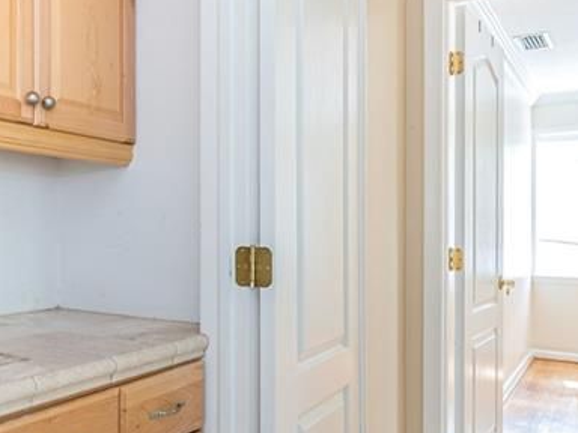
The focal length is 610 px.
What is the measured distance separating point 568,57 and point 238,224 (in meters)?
4.45

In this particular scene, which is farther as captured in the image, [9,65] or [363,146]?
[363,146]

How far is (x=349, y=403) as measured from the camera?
1822 millimetres

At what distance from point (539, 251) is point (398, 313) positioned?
458 cm

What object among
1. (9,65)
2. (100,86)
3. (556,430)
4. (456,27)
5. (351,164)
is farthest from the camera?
(556,430)

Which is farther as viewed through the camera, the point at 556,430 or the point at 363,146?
the point at 556,430

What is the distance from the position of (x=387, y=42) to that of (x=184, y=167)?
3.60 feet

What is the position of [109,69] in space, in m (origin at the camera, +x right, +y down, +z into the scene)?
(-0.49, -0.39, 1.61)

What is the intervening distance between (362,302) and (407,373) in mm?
773

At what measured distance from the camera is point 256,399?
55.6 inches

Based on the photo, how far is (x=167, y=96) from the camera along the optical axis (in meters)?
1.68

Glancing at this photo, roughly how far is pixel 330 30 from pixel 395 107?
2.68ft

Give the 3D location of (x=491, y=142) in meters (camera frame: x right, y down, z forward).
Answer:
(0.90, -0.34, 3.27)

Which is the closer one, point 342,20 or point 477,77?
point 342,20

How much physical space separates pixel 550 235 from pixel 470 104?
4.22 m

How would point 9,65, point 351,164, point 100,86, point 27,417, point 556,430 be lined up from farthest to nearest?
1. point 556,430
2. point 351,164
3. point 100,86
4. point 9,65
5. point 27,417

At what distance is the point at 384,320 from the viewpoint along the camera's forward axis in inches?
91.2

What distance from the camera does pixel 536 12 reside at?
4.08 meters

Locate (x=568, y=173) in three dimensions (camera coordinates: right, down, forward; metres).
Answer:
(2.46, -0.36, 6.57)

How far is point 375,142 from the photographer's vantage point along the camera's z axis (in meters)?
2.26

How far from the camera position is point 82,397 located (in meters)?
1.05

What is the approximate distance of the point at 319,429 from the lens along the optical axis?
1616mm

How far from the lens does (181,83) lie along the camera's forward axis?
1667 mm
